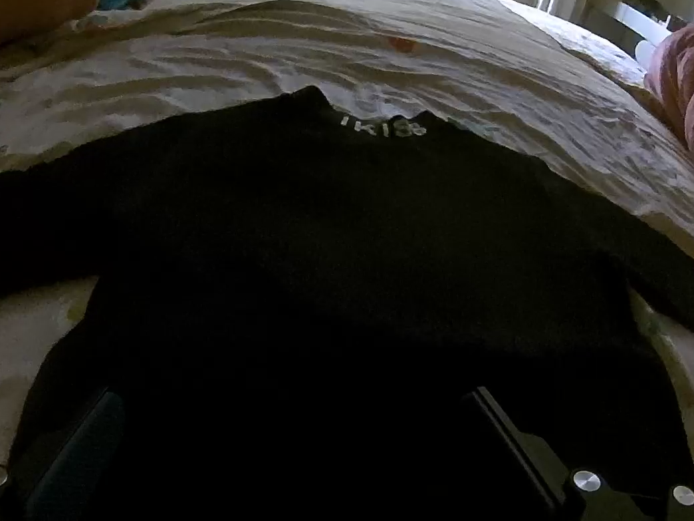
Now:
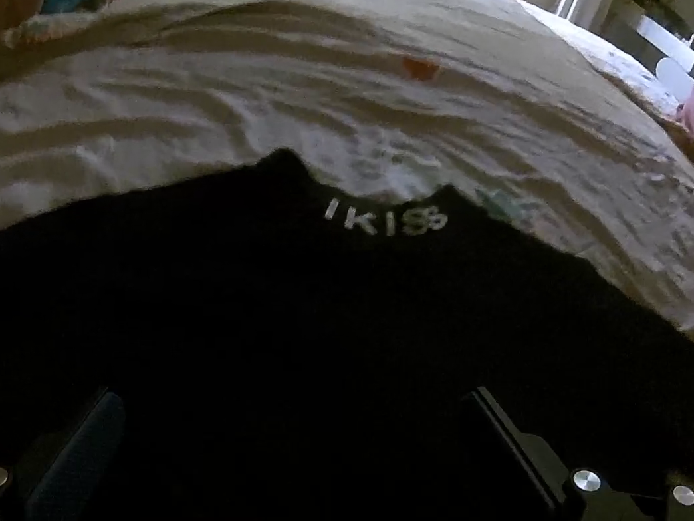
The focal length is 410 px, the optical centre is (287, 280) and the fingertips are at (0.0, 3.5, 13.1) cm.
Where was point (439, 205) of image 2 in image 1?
[420, 122]
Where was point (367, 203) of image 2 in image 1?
[368, 120]
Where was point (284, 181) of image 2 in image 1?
[311, 103]
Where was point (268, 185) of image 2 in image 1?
[298, 104]
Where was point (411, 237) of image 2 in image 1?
[401, 137]
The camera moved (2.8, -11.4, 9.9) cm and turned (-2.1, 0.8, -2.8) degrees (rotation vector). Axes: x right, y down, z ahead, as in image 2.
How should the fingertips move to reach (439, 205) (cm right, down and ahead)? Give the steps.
In image 1: (420, 122)
Lens distortion: too large to triangulate
Estimated depth ≈ 28.0 cm
Right of the camera ≈ 11.1 cm
Down from the camera ≈ -5.5 cm
Offset = (right, down, depth) - fingertips = (11.1, -5.5, 28.0) - (0.0, 3.5, 13.1) = (11.1, -9.0, 14.9) cm
Between the fingers? no
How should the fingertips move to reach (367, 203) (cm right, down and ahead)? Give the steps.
In image 1: (368, 120)
Lens distortion: too large to triangulate
Estimated depth ≈ 27.4 cm
Right of the camera ≈ 5.5 cm
Down from the camera ≈ -5.3 cm
Offset = (right, down, depth) - fingertips = (5.5, -5.3, 27.4) - (0.0, 3.5, 13.1) = (5.5, -8.8, 14.3) cm
Between the fingers? no
